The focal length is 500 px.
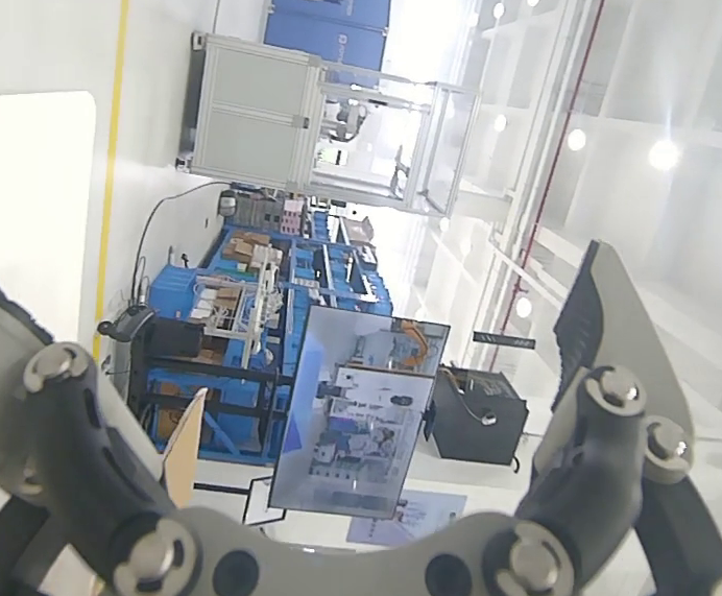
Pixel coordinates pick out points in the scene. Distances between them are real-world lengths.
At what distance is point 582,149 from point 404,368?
190.22 inches

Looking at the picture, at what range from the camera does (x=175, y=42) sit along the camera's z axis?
8.418ft

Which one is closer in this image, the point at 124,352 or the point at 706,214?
the point at 124,352

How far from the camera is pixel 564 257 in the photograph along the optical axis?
6.181 metres

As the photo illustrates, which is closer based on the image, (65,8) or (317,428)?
(65,8)

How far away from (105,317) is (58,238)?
2250mm

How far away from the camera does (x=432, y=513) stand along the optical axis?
387.2 centimetres

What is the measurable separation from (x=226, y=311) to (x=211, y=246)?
6.493 feet

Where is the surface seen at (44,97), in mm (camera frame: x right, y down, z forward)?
(-261, -162, 376)

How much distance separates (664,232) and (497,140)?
11.812 ft

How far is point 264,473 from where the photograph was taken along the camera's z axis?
327.9 cm

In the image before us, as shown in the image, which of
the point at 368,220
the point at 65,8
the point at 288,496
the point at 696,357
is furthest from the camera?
the point at 368,220

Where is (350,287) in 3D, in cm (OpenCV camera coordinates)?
(-11.1, -10.8, 506.6)

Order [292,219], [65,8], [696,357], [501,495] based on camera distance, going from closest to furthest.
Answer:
1. [65,8]
2. [501,495]
3. [696,357]
4. [292,219]

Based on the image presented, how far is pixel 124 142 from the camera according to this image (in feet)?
7.155

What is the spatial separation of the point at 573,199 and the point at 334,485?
471.0 cm

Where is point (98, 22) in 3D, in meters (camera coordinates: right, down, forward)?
(-0.965, -1.000, 1.651)

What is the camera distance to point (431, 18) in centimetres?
761.4

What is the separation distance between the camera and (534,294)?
21.901ft

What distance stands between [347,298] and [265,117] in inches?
78.98

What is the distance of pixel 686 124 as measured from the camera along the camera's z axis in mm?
4567

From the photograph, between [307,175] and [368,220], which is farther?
[368,220]

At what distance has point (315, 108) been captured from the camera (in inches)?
124.98
